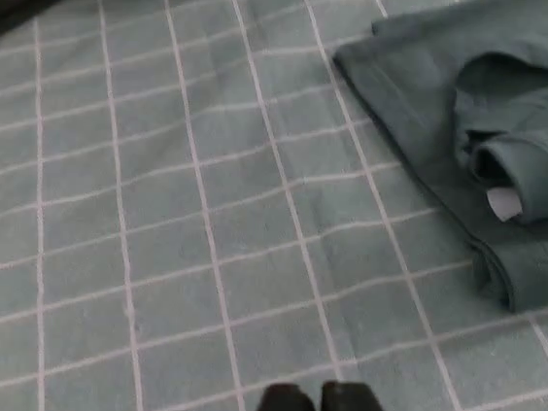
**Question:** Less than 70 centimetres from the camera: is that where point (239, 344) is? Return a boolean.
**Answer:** True

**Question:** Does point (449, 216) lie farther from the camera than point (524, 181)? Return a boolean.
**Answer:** True

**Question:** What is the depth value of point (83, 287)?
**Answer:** Around 47 centimetres

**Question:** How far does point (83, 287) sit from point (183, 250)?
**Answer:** Around 6 centimetres

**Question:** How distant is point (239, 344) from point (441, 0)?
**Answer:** Around 28 centimetres

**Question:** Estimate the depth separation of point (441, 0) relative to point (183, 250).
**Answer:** Around 10 centimetres

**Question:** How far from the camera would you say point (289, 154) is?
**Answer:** Around 51 centimetres

